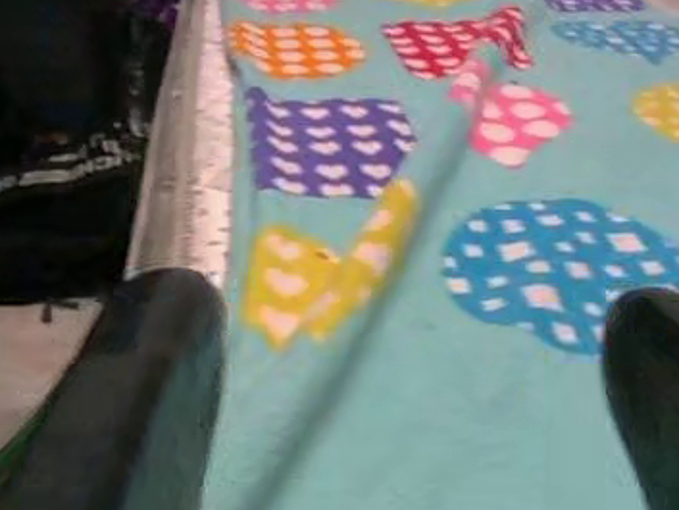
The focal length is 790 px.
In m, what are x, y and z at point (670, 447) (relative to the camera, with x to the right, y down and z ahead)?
(0.035, 0.020, 0.080)

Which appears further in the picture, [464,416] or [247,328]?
[247,328]

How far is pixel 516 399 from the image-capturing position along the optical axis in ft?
1.024

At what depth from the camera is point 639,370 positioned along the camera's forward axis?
9.0 centimetres

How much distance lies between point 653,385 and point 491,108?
0.502 meters

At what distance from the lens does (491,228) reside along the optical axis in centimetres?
42.7

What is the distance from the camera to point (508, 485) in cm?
27.4

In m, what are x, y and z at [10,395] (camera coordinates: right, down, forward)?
(-0.369, 0.159, 0.885)

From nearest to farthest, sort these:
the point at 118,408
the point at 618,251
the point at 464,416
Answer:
1. the point at 118,408
2. the point at 464,416
3. the point at 618,251

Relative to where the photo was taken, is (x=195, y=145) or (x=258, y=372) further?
(x=195, y=145)

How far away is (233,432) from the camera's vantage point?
29.3 cm

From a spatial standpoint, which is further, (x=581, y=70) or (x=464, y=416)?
(x=581, y=70)

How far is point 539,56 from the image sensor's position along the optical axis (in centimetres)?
66.4

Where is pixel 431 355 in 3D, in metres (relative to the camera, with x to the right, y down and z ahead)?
(0.040, 0.043, 0.334)

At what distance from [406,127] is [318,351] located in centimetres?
24.4

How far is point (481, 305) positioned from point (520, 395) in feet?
0.206

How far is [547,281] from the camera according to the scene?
383 millimetres

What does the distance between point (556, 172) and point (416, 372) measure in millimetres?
215

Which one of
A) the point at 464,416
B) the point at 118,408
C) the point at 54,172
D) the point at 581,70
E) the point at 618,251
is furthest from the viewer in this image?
the point at 54,172

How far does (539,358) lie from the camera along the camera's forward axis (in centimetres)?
33.5

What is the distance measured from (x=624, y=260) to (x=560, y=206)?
0.058 m

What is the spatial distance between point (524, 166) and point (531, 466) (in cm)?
25.3

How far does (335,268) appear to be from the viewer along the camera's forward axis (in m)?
0.385
